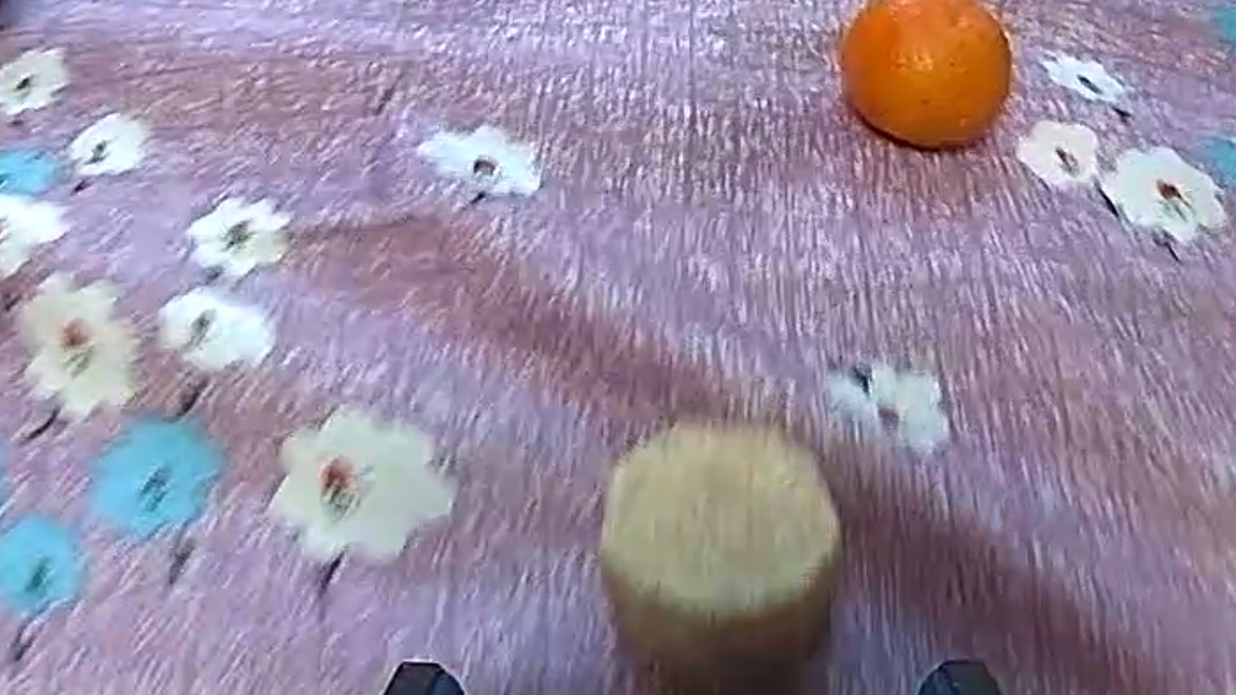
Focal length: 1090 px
Query: Spin the picture a full turn in its own plane. Which side of the cork stopper at (718, 552) is the orange fruit at (923, 57) on then, left or right?
Result: right
Query: Cutting away the image from the top down, is the orange fruit at (923, 57) gone before the cork stopper at (718, 552)?
Result: yes
